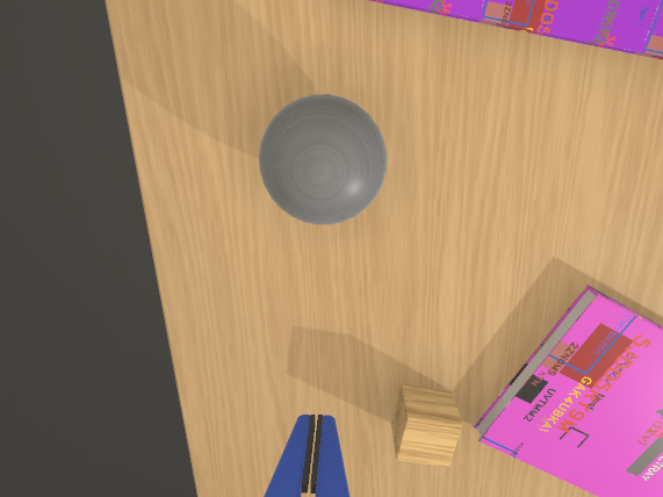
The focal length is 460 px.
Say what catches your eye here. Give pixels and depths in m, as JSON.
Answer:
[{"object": "ball", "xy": [323, 159], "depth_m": 0.208}, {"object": "book", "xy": [614, 412], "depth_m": 0.310}, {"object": "cube", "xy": [425, 425], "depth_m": 0.291}]

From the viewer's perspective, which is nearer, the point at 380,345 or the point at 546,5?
the point at 546,5

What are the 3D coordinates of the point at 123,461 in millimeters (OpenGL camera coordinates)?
(-531, -546, -1169)

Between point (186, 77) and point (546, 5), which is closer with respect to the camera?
point (546, 5)

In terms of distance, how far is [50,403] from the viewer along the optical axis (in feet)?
3.656

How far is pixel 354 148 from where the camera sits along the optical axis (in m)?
0.211

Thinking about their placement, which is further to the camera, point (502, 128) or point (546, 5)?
point (502, 128)

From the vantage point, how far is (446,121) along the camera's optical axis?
0.865ft

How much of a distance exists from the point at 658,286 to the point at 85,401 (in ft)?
3.936

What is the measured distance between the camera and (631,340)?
29.1 cm

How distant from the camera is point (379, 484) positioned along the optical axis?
356mm

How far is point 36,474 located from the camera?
1.192m

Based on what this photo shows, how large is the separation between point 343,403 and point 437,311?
9.9cm

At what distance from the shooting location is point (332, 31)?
0.250m

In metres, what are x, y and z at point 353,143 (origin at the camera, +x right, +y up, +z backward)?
(0.010, 0.048, -0.211)

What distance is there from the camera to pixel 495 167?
271 mm

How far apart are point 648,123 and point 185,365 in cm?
33.2

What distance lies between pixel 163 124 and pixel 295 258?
0.111m
